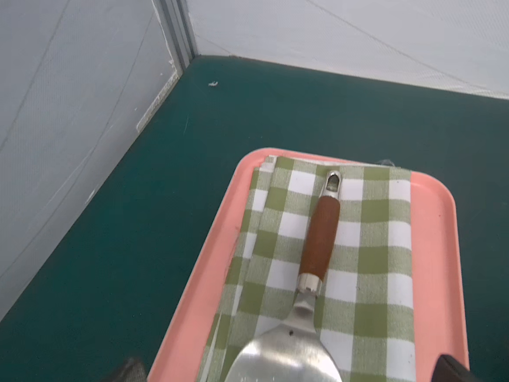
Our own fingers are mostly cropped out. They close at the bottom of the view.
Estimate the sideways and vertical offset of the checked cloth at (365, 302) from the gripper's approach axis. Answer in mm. right: 60mm / down: 72mm
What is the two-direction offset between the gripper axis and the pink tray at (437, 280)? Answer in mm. right: 128mm / down: 73mm
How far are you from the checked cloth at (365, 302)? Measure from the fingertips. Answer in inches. 5.7in
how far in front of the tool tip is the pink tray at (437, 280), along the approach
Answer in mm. 135mm
